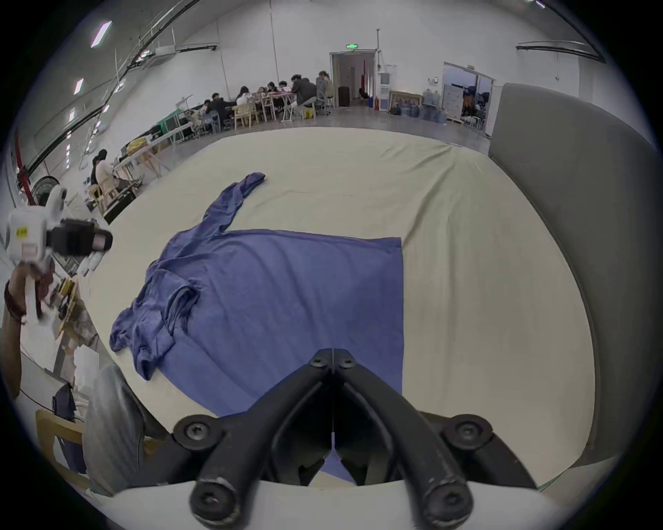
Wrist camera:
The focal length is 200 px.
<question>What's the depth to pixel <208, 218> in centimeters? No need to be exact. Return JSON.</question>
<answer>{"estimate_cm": 43}</answer>
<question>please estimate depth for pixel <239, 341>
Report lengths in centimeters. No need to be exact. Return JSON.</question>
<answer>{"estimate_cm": 24}</answer>
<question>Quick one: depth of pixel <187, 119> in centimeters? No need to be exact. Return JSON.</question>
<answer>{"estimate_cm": 421}</answer>
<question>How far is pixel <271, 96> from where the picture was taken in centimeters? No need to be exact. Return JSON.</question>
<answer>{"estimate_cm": 348}</answer>
